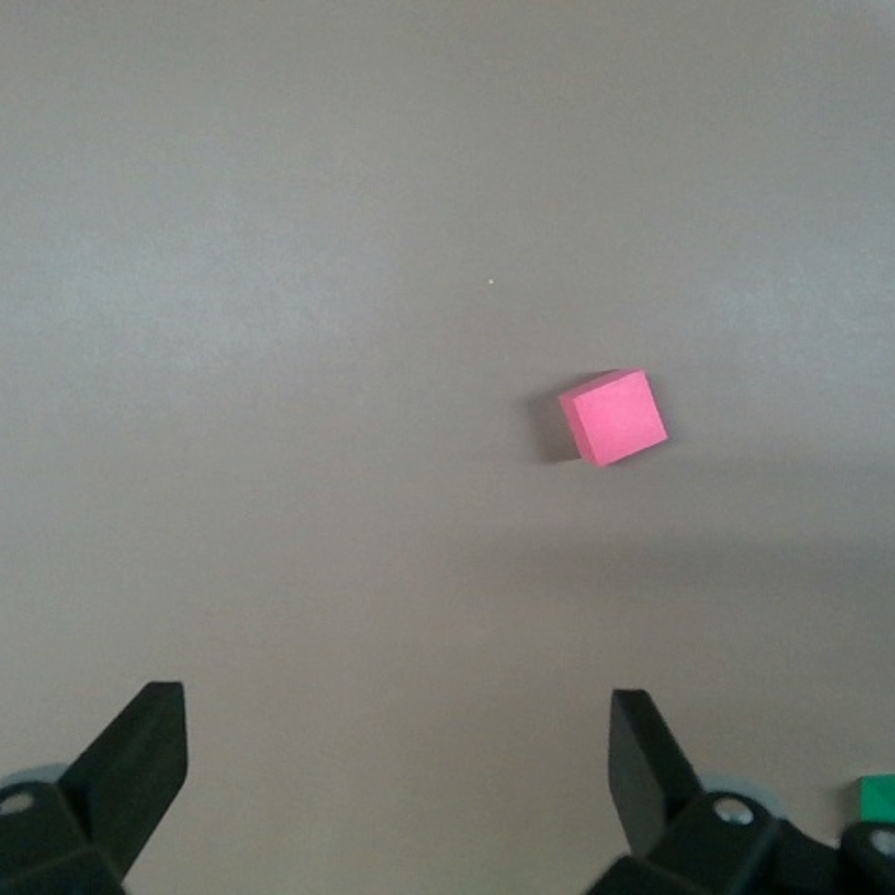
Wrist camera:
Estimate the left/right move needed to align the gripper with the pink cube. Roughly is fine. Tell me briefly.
Roughly 14 cm to the right.
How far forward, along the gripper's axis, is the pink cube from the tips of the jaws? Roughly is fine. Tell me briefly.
41 cm.
